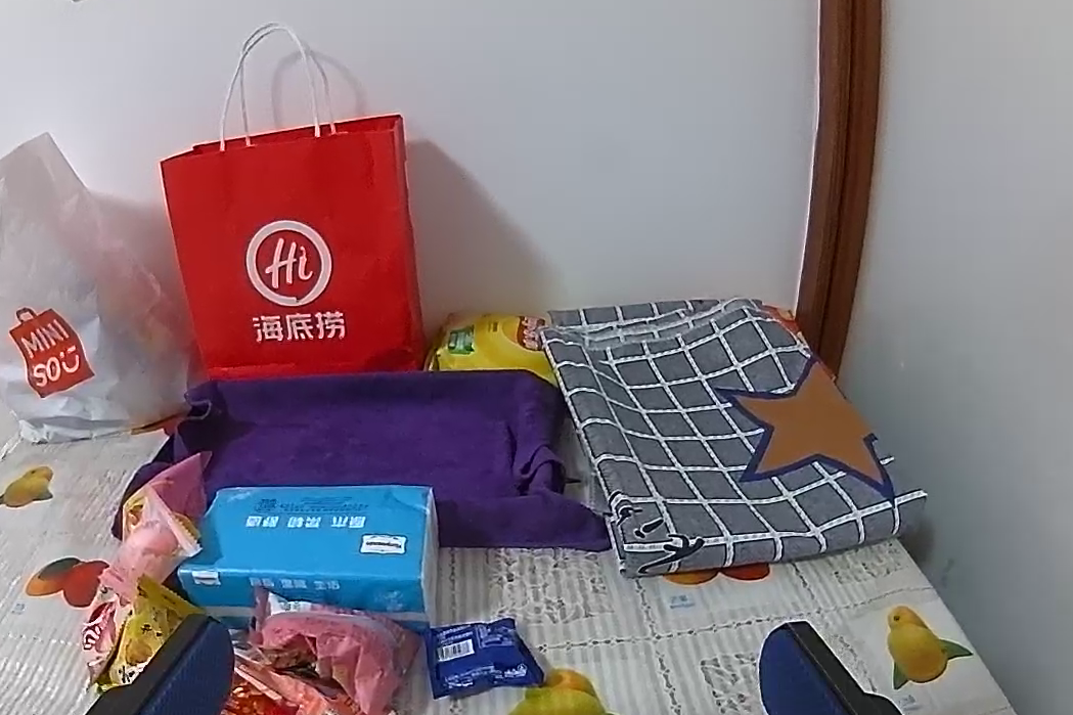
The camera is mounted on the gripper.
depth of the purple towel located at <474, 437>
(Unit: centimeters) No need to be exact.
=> 56 cm.
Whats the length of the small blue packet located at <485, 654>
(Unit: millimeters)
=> 58 mm, roughly.
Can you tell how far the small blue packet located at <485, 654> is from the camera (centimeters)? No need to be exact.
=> Somewhere near 34 cm.
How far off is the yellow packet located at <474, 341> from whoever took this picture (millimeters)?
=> 633 mm or so.
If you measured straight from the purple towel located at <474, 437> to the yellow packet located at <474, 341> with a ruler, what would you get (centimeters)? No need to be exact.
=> roughly 12 cm
